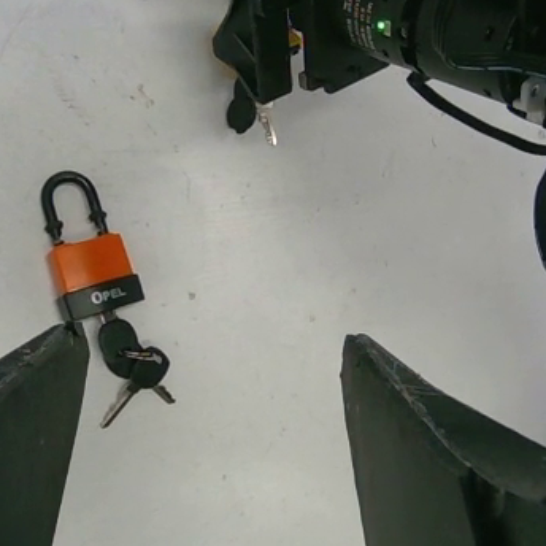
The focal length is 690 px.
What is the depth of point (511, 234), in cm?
59.8
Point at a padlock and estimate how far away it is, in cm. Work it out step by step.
Location: (96, 276)
Endpoints: (60, 174), (106, 312)
Span in pixels = √((106 − 60)² + (312 − 174)²) = 145 px
Physical span ≈ 8.6 cm
Depth = focal length × physical span / span in pixels = 690 × 8.6 / 145 = 40.9 cm
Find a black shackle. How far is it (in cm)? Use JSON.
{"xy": [67, 176], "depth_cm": 39.3}
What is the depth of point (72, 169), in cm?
40.0
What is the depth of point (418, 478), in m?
0.085
